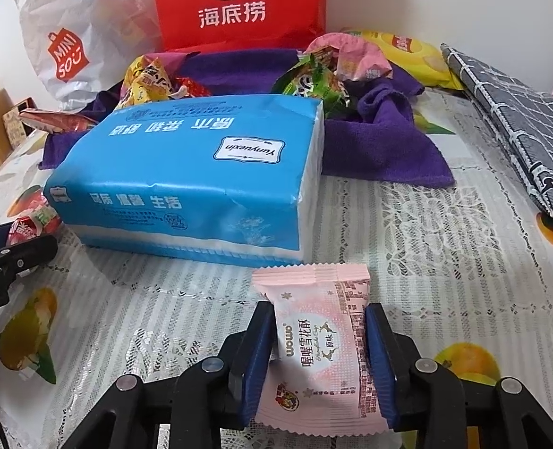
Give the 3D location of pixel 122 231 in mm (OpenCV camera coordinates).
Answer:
(-84, 3, 142)

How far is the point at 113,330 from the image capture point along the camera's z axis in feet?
0.421

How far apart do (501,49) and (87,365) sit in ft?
2.052

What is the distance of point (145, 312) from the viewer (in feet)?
0.441

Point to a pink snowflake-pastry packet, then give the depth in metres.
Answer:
[321,354], 0.098 metres

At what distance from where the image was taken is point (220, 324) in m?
0.128

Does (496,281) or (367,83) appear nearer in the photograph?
(496,281)

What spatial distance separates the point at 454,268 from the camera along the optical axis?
0.134 meters

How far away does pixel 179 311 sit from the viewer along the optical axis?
0.134 m

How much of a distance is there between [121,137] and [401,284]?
166 mm

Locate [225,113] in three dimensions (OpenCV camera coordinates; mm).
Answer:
(-27, -55, 137)

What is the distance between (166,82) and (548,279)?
1.071 feet

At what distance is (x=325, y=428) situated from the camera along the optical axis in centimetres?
8.6

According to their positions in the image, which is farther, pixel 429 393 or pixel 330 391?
pixel 330 391

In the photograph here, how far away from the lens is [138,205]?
121mm

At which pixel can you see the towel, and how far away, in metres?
[380, 137], 0.169 metres

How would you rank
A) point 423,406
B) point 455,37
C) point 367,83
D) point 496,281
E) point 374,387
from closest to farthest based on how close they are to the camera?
point 423,406, point 374,387, point 496,281, point 367,83, point 455,37

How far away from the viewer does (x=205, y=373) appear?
7.4cm

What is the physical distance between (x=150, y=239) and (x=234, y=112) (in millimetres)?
77
